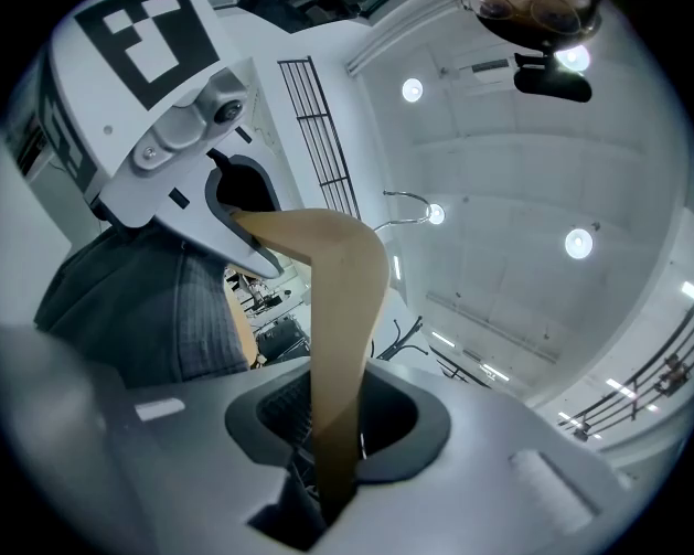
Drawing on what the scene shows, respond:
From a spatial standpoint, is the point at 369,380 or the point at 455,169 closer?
the point at 369,380

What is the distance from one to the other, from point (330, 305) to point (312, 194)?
13.868 ft

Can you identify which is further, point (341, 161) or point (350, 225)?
point (341, 161)

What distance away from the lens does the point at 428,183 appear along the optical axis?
4.015 metres

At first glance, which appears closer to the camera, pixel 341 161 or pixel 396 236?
pixel 341 161

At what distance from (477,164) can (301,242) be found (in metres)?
4.819

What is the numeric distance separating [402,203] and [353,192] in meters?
1.634

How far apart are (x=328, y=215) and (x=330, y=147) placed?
4.591m

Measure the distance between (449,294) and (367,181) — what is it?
14.608 feet

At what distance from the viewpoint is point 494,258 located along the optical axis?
3505 mm

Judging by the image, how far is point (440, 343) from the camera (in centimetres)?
580.5

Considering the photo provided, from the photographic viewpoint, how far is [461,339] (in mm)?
5304

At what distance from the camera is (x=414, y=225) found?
4.879 metres

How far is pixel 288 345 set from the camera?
3.549 meters

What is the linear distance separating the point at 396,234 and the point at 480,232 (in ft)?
8.363

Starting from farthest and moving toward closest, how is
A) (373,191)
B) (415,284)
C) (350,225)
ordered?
1. (415,284)
2. (373,191)
3. (350,225)

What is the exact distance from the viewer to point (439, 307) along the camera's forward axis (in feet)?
18.816

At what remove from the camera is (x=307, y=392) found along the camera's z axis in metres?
0.090

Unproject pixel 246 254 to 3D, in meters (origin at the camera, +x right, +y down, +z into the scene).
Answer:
(-0.074, -0.017, 0.112)

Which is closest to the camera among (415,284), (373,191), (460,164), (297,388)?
(297,388)

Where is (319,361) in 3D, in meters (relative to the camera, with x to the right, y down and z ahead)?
(-0.017, 0.051, 0.094)

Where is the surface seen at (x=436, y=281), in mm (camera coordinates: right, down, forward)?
(3110, 156, 5392)

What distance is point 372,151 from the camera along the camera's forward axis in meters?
3.847
